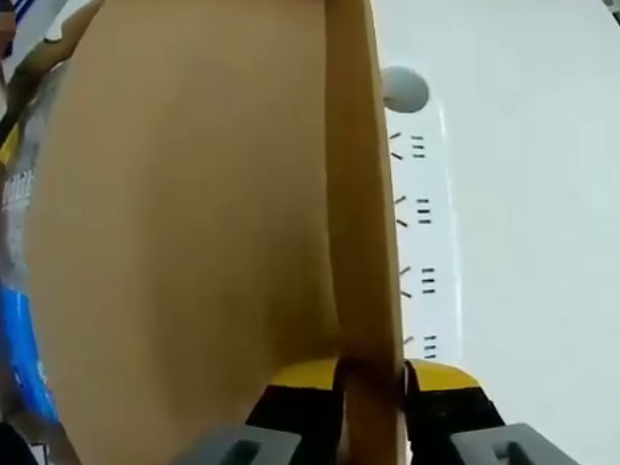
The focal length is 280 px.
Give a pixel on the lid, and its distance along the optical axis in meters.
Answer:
[185,217], 0.121 meters

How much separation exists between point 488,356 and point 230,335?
0.529 ft

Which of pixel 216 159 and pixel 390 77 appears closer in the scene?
pixel 216 159

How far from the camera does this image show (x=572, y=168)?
0.517ft

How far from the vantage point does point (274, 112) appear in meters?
0.135

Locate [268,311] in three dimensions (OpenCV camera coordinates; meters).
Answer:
(-0.019, 0.034, 0.121)

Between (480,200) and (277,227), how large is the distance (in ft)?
0.429

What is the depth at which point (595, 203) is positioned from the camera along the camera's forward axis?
6.03 inches

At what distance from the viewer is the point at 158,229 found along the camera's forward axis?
11.8 cm

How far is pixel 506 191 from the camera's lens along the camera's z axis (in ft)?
0.519

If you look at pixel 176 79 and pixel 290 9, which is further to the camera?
pixel 290 9

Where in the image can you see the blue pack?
(19, 337)

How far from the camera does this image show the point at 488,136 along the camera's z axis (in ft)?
0.534

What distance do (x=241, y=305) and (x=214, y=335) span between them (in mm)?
19

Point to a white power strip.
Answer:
(423,217)

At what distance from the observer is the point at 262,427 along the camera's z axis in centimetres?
6.2

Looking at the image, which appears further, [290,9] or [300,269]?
[290,9]

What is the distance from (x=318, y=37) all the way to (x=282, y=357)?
18.3 centimetres

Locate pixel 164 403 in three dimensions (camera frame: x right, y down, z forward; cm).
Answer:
(-7.8, 8.2, 10.8)

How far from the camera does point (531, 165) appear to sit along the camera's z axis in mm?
159
